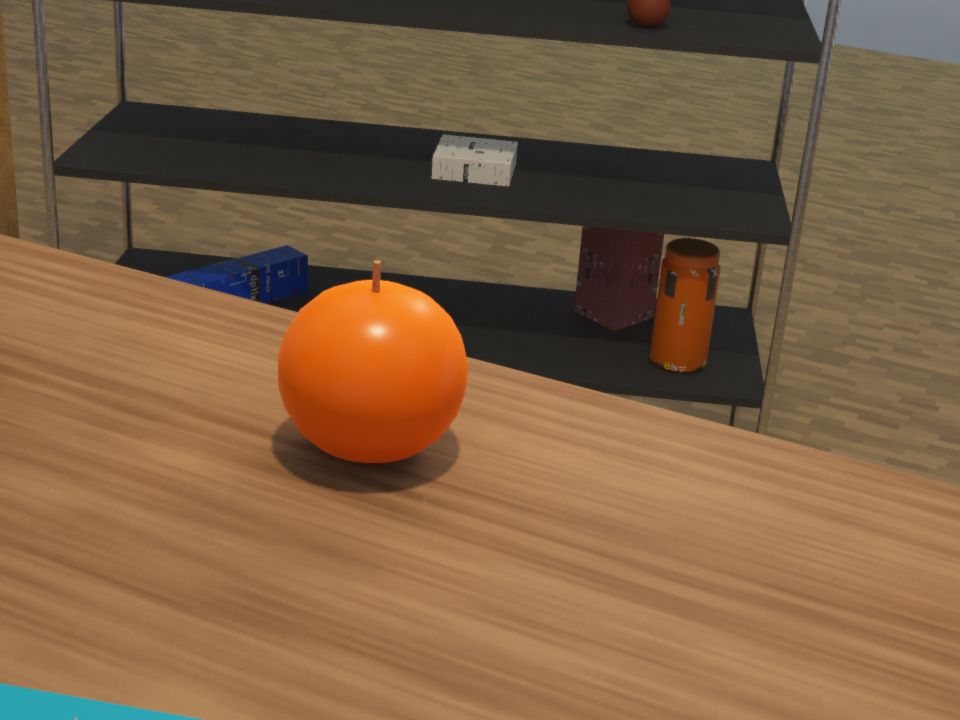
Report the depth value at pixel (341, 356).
Close to 45.4 centimeters.
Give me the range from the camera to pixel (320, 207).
Looks like 313.3 centimeters.
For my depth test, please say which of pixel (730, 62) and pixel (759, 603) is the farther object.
It's pixel (730, 62).
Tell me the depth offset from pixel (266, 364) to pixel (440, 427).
My estimate is -7.3 centimeters.
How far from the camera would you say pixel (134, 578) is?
Somewhere near 42.0 centimeters.
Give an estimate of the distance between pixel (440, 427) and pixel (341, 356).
It's about 4.2 centimeters.
